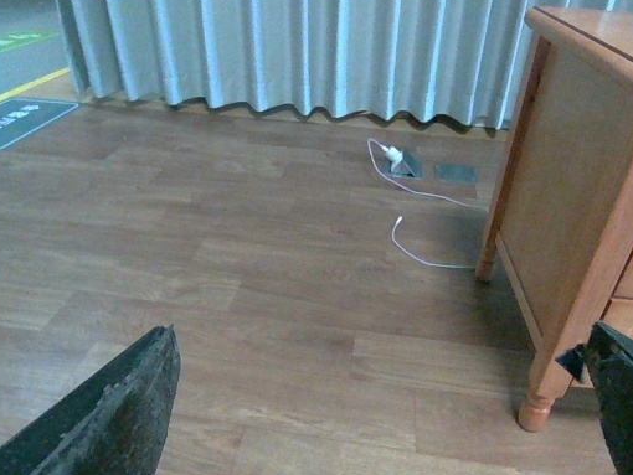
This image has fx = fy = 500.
1. Point (195,103) vs the floor socket at (407,166): is the first one nearer the camera? True or false?
false
2. If you stretched a string from point (302,213) straight to the floor socket at (407,166), how long would it be? A rough figure will do.
Roughly 0.4 m in a straight line.
3. Depth reading at point (139,279)? A rough figure will do.
Its depth is about 1.0 m.
4. Find the depth of point (217,396). A rough figure will do.
About 0.8 m.
5. What distance is point (479,424) from the camera at? A rough figure will do.
About 0.7 m from the camera.
